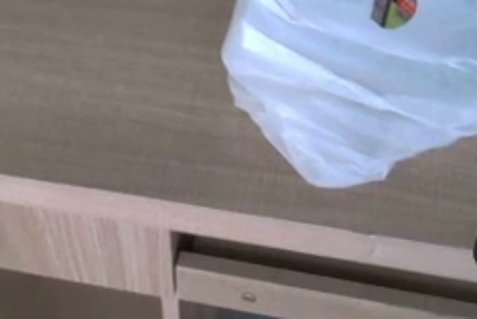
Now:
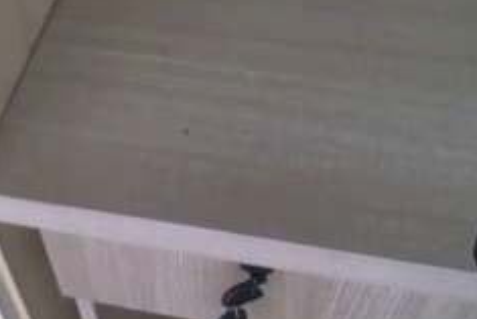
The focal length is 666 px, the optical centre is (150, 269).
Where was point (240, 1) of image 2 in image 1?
out of view
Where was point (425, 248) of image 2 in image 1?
[79, 172]
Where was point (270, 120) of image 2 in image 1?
out of view
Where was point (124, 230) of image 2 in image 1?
out of view
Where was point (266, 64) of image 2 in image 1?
out of view
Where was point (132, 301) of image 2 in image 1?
out of view
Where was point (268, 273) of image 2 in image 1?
out of view
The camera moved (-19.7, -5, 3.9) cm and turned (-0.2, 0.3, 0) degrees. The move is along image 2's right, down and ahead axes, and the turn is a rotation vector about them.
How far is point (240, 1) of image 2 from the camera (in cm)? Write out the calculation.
Same point in image 1: out of view, so can't triangulate
Depth by eye ≈ 46.9 cm
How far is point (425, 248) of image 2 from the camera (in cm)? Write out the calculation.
Same point in image 1: (79, 172)
Lens distortion: small
Without the rotation = (79, 172) rotated by (0.2, -0.3, 0) degrees = (75, 170)
Shift in x = 75 - 425 = -350 px
Pixels from centre = 75 - 150 = -75 px
Depth = (focal length × move right - pixels from centre × move ahead) / shift = (666 × (-19.7) - (-75) × 3.9) / (-350) = (-13120.2 - (-292.5)) / (-350) = -12827.7 / (-350) = 36.7 cm
